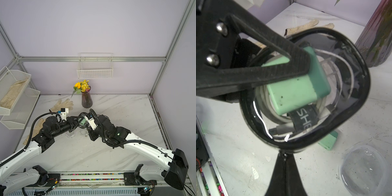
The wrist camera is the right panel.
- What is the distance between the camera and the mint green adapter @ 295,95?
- 3.2 in
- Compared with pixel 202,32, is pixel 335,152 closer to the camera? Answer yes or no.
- no
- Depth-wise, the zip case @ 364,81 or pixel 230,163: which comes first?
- the zip case @ 364,81
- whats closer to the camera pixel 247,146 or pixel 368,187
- pixel 368,187
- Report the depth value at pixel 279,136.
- 3.3 in
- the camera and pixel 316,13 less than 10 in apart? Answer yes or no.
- no
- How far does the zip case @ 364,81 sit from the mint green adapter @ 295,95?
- 2.2 in
